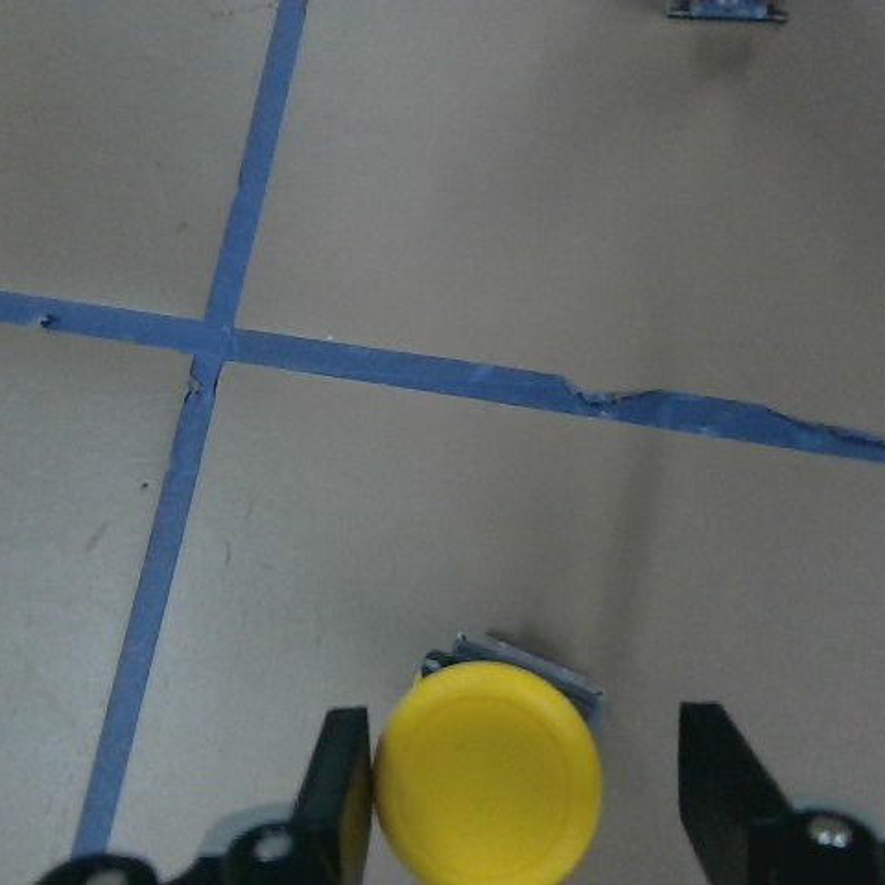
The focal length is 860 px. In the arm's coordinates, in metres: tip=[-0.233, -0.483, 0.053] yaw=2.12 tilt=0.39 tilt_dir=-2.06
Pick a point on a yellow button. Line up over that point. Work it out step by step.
Yellow button: at (485, 766)
Where the gripper would land: (522, 751)
Gap right in the image ≈ -0.007 m
Gap up in the image ≈ -0.003 m
Image right, in the arm's axes = (cos(yaw), sin(yaw)) = (cos(2.12), sin(2.12)) = (-0.522, 0.853)
Image up, in the arm's axes = (-sin(yaw), cos(yaw)) = (-0.853, -0.522)
Move = gap right * image right + gap up * image up = -0.007 * (-0.522, 0.853) + (-0.003) * (-0.853, -0.522) = (0.006, -0.004) m
New position = tip + move = (-0.233, -0.483) + (0.006, -0.004) = (-0.227, -0.487) m
Length of the move = sqrt(0.006^2 + (-0.004)^2) = 0.007 m
Lined up before the move (within 0.02 m)? 0.007 < 0.02, so yes
